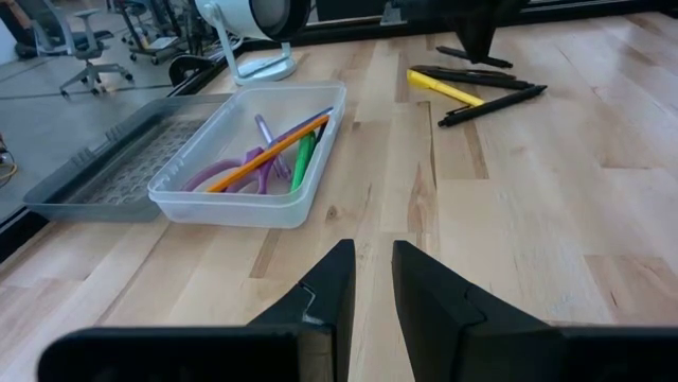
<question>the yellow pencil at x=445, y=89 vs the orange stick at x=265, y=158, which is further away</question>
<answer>yellow pencil</answer>
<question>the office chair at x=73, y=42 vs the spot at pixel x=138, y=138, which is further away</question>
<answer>office chair at x=73, y=42</answer>
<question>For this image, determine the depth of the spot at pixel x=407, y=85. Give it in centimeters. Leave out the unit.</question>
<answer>45.2</answer>
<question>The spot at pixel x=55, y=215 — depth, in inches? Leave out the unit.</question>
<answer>12.4</answer>
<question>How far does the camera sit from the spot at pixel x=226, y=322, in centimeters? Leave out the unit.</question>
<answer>21.6</answer>
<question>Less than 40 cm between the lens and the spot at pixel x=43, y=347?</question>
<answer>Yes</answer>
